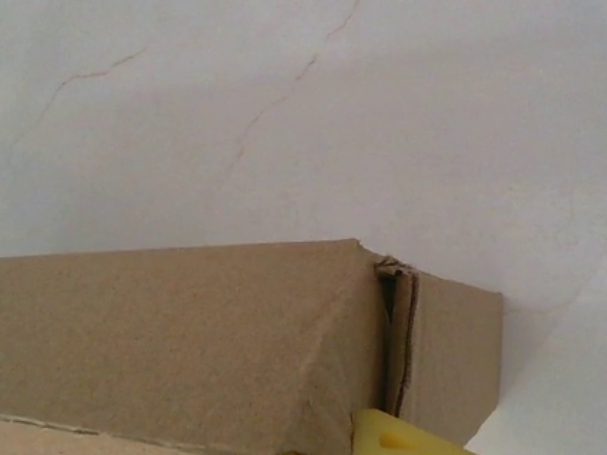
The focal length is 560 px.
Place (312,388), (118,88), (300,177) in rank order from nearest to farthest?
1. (312,388)
2. (300,177)
3. (118,88)

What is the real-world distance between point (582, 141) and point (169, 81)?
23.8cm

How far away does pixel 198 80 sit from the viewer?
1.115 feet

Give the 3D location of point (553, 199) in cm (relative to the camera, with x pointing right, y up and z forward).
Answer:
(11.0, 1.2, 23.8)

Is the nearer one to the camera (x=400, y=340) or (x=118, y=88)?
(x=400, y=340)

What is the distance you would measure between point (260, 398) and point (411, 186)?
0.674 ft

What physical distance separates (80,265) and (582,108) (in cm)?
21.2

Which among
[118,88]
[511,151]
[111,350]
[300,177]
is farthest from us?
[118,88]

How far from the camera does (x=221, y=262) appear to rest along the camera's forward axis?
116 millimetres

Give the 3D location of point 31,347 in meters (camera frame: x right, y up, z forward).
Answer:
(-0.051, -0.023, 0.109)

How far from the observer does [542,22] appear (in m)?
0.252

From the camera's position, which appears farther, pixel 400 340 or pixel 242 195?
pixel 242 195

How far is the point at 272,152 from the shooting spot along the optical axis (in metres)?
0.308

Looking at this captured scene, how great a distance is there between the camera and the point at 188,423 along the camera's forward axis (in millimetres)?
77

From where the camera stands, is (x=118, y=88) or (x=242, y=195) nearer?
(x=242, y=195)

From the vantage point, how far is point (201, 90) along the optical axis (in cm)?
33.7

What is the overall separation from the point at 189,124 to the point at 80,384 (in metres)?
0.260

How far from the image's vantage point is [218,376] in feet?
0.273

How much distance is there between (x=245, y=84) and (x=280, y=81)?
0.91 inches

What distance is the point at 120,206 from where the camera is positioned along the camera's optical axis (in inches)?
13.83

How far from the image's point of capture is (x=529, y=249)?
23.9 cm

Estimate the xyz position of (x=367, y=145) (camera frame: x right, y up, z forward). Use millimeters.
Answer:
(33, 41, 283)

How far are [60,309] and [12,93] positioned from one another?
356 mm
